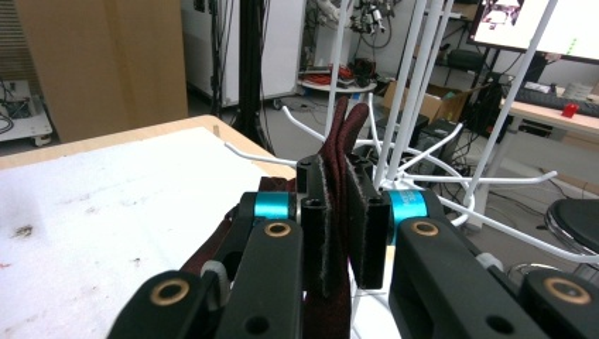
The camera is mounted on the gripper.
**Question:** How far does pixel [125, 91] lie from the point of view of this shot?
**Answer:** approximately 179 cm

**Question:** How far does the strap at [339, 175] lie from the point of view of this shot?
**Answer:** approximately 10 cm

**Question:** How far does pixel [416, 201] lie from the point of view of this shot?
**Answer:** approximately 9 cm

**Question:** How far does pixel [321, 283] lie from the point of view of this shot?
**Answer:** approximately 9 cm

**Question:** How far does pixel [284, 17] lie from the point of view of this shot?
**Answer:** approximately 232 cm

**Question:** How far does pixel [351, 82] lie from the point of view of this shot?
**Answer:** approximately 297 cm

